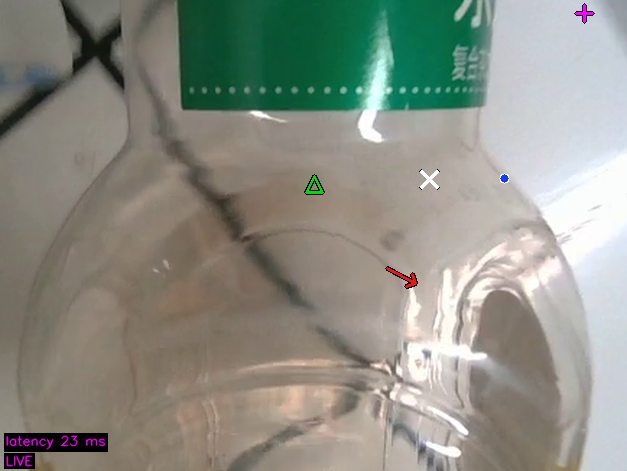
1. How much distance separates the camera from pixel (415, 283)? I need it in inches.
5.3 inches
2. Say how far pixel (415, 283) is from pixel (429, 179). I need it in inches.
1.0 inches
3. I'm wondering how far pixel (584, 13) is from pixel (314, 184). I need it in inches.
2.8 inches
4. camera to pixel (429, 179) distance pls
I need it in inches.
5.4 inches
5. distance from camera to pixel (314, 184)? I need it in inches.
5.3 inches
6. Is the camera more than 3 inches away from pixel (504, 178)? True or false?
True
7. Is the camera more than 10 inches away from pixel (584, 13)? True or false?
False
